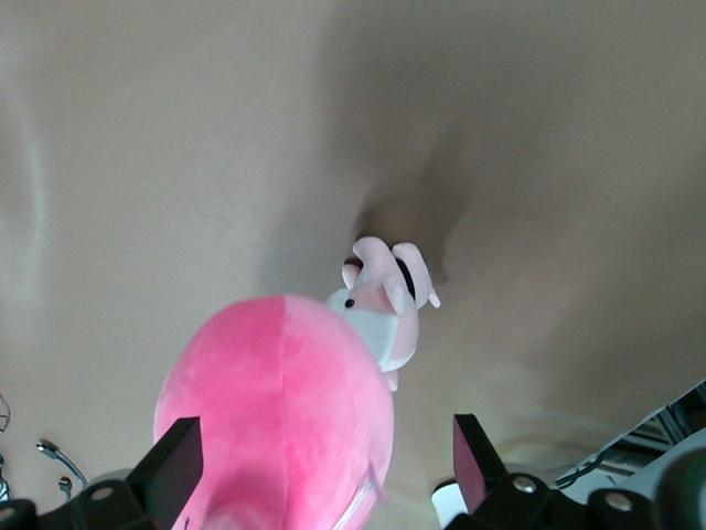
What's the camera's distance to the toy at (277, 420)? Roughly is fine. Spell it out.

Eighteen centimetres

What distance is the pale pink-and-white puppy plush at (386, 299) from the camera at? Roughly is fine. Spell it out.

Forty-six centimetres

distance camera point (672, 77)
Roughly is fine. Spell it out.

Forty-four centimetres

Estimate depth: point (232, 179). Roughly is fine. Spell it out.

Fifty-two centimetres

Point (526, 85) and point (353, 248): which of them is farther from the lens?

Point (353, 248)

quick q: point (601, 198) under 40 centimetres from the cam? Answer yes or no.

No

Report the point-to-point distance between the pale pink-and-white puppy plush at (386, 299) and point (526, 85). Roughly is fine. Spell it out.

Twenty-seven centimetres

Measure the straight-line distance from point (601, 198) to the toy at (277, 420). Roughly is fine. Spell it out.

Fifty-one centimetres

